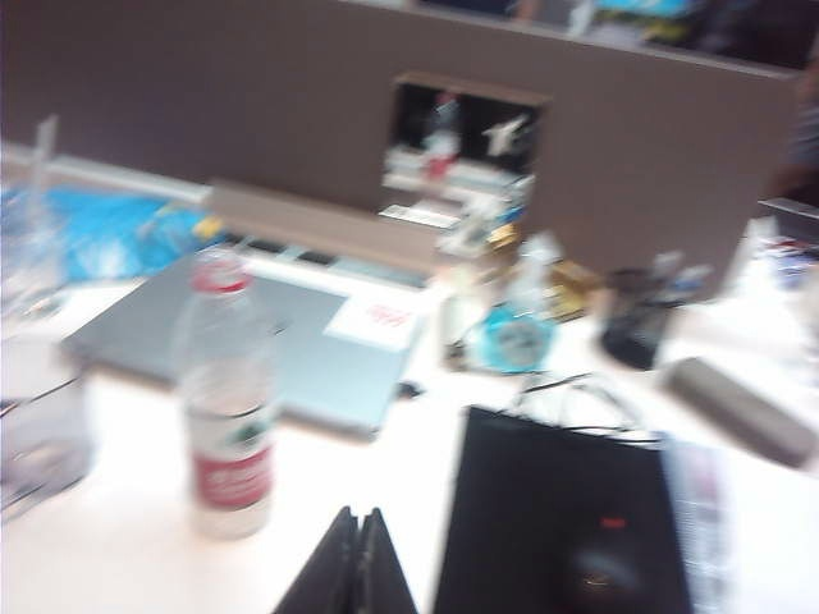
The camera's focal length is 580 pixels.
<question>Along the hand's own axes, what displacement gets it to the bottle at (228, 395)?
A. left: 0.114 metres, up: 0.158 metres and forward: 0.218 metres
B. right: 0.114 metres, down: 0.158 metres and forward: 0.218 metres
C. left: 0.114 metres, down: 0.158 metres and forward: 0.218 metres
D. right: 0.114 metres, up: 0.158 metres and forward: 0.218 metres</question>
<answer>C. left: 0.114 metres, down: 0.158 metres and forward: 0.218 metres</answer>
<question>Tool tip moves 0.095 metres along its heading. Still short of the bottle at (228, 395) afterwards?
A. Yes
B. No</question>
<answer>A. Yes</answer>
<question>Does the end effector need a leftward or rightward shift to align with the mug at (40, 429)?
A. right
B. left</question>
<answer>B. left</answer>
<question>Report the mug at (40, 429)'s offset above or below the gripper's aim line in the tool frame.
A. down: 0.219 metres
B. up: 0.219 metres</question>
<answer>A. down: 0.219 metres</answer>
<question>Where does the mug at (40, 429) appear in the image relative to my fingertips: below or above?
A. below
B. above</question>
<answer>B. above</answer>
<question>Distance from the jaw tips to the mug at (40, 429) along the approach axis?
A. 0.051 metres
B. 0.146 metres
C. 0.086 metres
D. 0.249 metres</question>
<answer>D. 0.249 metres</answer>
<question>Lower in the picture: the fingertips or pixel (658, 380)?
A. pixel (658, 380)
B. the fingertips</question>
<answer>B. the fingertips</answer>
